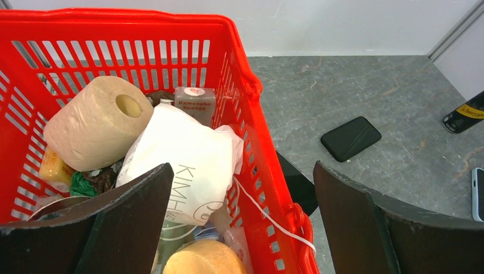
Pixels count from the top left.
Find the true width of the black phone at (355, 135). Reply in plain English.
Edge to edge, the black phone at (355, 135) spans 73 millimeters.
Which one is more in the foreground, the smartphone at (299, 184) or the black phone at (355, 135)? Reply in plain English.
The smartphone at (299, 184) and the black phone at (355, 135) differ in depth, and the closer of them is the smartphone.
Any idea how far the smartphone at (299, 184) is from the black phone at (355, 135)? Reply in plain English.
The direct distance between the smartphone at (299, 184) and the black phone at (355, 135) works out to 201 millimeters.
